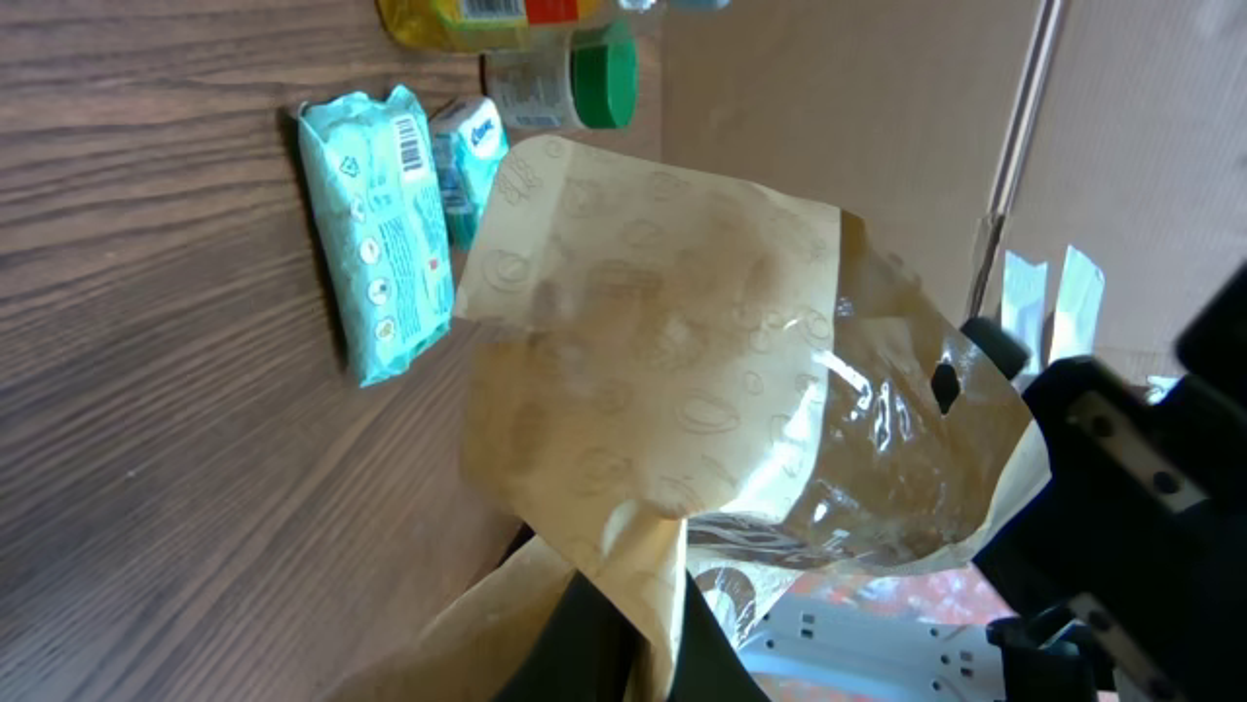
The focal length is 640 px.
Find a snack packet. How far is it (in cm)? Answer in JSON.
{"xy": [371, 168], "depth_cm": 27.8}
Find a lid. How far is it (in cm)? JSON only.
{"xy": [604, 61], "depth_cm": 37.1}
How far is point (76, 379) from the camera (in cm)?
19.0
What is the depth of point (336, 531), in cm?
31.2
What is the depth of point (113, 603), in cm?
20.9
